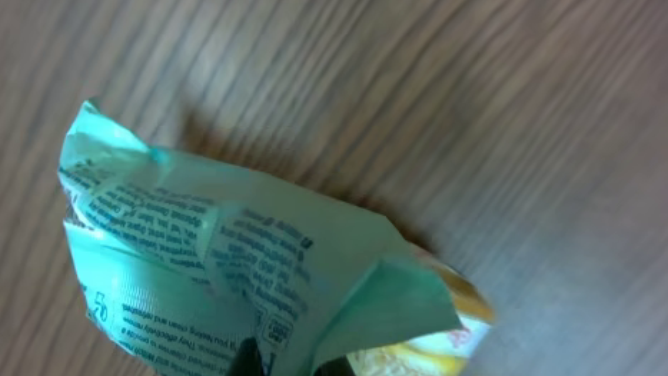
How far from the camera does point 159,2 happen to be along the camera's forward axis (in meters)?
0.192

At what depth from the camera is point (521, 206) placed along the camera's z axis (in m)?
0.218

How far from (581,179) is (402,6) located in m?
0.111

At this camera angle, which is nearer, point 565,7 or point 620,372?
point 565,7

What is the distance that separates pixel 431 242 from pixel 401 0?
0.107m

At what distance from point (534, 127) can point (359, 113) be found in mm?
77

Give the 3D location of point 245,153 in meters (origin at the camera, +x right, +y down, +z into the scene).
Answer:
(-0.040, -0.015, 0.205)

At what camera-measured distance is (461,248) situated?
22.0cm

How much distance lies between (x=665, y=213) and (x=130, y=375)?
264 mm

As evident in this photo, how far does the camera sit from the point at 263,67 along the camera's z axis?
200 mm

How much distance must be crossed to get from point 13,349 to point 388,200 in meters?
0.199

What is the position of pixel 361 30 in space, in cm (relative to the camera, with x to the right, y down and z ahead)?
(1.1, -6.7, 20.0)

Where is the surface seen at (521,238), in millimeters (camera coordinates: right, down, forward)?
(85, 23, 220)

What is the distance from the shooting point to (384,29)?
0.201 metres

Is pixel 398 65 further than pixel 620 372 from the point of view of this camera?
No

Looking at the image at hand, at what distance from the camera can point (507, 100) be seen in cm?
20.9

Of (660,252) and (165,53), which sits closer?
(165,53)

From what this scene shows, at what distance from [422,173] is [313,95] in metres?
0.060

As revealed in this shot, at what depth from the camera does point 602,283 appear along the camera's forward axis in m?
0.227

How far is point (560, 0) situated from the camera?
203 mm

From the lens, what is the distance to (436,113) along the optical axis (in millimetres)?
208
